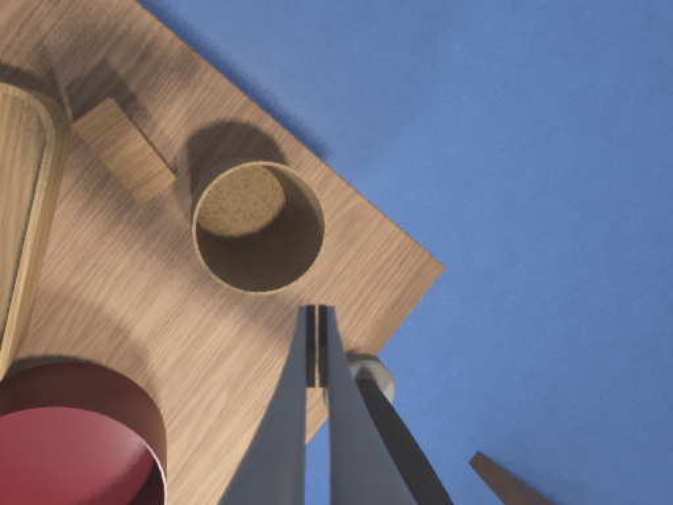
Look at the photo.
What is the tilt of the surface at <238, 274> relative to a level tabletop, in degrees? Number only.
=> 88
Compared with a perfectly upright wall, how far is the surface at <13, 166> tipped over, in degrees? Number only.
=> 90
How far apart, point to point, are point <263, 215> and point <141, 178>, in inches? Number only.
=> 5.2
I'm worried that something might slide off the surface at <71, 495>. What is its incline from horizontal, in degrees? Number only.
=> 0
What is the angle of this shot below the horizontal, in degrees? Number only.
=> 68
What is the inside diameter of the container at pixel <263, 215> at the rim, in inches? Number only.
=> 4.3
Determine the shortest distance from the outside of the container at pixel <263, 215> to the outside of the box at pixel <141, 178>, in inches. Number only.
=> 0.8
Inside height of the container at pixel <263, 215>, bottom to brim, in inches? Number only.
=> 5.4
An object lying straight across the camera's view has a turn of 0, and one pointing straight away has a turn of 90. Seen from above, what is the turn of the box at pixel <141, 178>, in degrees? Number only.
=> 55
